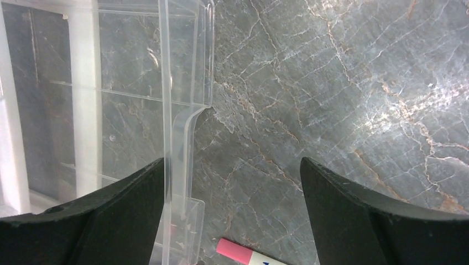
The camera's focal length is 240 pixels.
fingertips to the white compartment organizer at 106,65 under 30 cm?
yes
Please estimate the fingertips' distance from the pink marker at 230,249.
About 99 mm.
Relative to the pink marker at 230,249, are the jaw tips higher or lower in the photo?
Higher.
